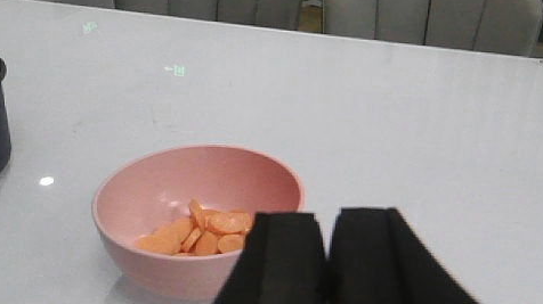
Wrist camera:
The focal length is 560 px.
Give the straight-line distance between the pink bowl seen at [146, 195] and the tool tip. (Unit: cm)
32.6 cm.

